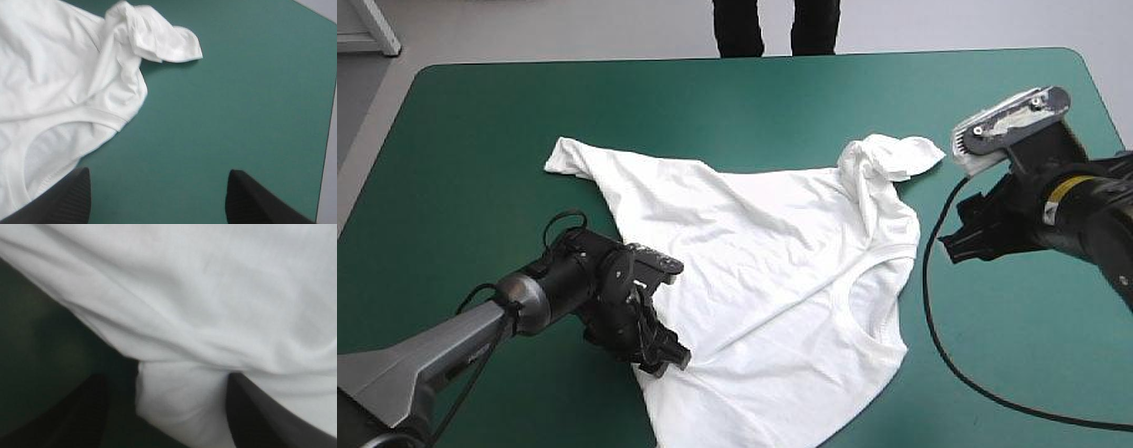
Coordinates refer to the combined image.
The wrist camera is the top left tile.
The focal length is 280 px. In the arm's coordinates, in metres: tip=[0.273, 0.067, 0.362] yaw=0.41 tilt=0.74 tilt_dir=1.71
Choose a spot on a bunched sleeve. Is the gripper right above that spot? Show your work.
Bunched sleeve: pixel (151, 37)
Where the gripper would land: (105, 206)
Offset right in the picture ≈ 0.043 m
Offset up in the picture ≈ 0.234 m
Picture right, in the arm's axes = (cos(yaw), sin(yaw)) = (cos(0.41), sin(0.41)) = (0.917, 0.399)
Picture up, in the arm's axes = (-sin(yaw), cos(yaw)) = (-0.399, 0.917)
Move = offset right · picture right + offset up · picture up = 0.043 · (0.917, 0.399) + 0.234 · (-0.399, 0.917) = (-0.054, 0.232) m
Target = tip + move = (0.273, 0.067) + (-0.054, 0.232) = (0.219, 0.299) m
Length of the move = √((-0.054)² + 0.232²) = 0.238 m
Lined up (within 0.02 m)? 0.238 ≥ 0.02, so no
